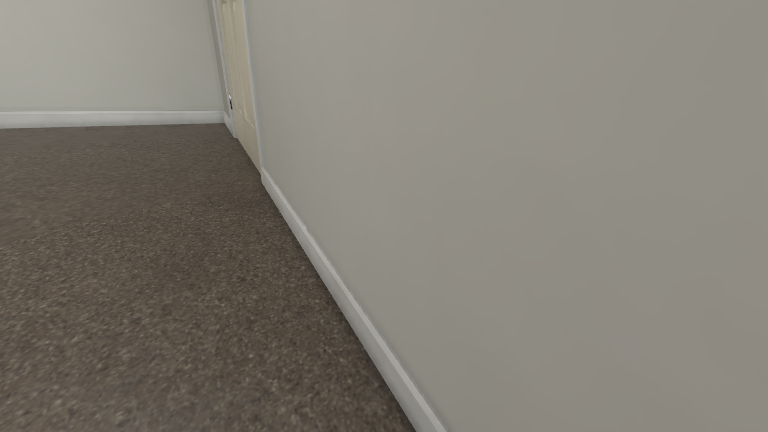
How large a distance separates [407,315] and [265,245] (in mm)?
721

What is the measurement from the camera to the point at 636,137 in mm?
230

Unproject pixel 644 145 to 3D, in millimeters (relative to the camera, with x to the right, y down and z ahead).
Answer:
(205, -56, 227)

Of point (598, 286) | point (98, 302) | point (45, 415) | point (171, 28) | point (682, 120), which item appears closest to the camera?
point (682, 120)

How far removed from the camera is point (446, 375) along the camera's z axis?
0.508 meters

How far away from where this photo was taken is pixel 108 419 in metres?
0.573

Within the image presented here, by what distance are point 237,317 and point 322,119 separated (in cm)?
59.3

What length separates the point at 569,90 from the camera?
26.3 centimetres

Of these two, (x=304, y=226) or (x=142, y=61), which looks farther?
(x=142, y=61)

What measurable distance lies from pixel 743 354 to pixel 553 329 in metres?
0.138

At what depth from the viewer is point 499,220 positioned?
35.3 centimetres

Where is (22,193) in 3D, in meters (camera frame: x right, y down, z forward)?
(-1.517, -0.094, 1.210)

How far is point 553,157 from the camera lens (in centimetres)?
28.6

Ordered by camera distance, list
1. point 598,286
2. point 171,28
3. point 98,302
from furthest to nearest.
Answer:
point 171,28 > point 98,302 > point 598,286

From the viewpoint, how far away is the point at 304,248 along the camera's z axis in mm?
1082

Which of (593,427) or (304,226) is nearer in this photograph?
(593,427)

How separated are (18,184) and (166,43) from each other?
130.1cm

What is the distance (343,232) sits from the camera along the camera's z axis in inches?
30.42

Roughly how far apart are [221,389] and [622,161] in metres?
0.816

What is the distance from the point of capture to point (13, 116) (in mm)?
1786

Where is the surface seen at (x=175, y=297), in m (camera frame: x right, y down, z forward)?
(-0.610, 0.238, 0.843)

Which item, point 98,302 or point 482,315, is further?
point 98,302

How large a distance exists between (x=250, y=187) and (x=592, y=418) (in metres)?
1.529
